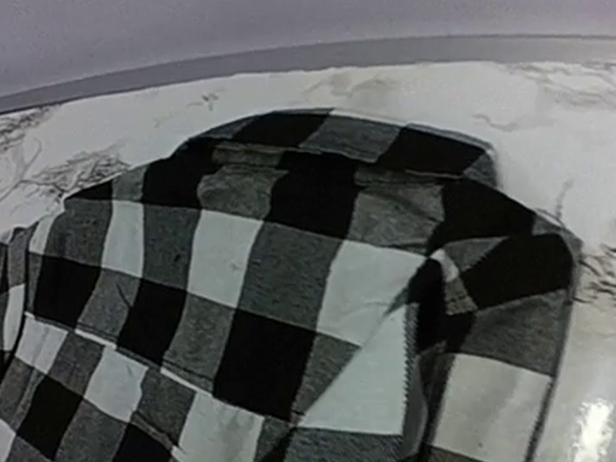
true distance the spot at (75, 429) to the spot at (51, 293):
89 mm
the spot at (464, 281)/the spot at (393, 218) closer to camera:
The spot at (464, 281)
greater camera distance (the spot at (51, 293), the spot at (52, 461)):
The spot at (51, 293)
